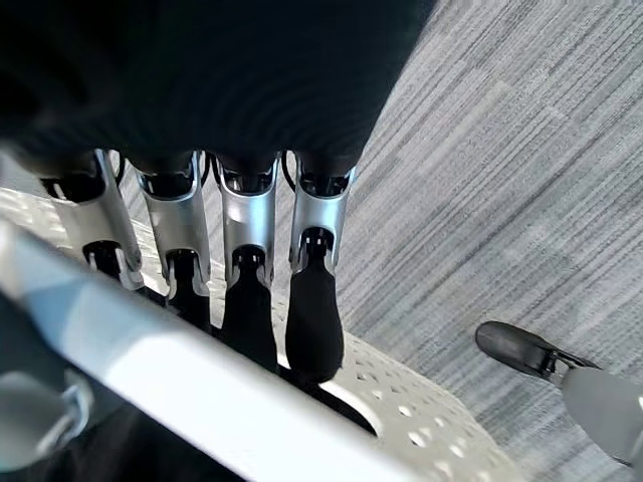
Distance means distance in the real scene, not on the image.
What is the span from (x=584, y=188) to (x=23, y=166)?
2.234 ft

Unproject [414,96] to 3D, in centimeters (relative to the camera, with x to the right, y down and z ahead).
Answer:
(22.9, -33.8, 67.4)

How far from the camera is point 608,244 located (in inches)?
19.43

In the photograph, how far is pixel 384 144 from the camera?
715mm

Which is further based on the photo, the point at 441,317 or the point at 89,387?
the point at 441,317

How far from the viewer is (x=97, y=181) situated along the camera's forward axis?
0.084 meters

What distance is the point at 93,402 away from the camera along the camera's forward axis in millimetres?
72

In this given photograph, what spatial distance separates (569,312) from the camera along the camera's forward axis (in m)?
0.522

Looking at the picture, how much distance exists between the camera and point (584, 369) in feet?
1.633

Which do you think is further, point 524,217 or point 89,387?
point 524,217

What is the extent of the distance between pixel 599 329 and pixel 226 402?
0.655m

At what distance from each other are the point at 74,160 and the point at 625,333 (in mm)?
690

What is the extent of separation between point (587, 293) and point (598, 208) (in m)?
0.137

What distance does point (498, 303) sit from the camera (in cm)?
57.6

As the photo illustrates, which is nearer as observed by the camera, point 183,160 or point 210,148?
point 210,148

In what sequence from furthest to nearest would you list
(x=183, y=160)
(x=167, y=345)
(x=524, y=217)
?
1. (x=524, y=217)
2. (x=183, y=160)
3. (x=167, y=345)

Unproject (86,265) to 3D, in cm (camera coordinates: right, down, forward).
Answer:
(-5.1, 0.2, 7.4)

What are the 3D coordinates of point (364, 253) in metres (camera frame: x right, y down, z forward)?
(0.137, -0.007, 0.746)

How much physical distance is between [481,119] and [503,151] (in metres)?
0.074

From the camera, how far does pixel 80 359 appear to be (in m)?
0.067

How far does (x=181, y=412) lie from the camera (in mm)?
62

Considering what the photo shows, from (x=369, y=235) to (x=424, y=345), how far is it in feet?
0.867

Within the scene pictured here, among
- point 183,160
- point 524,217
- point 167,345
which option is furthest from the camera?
point 524,217
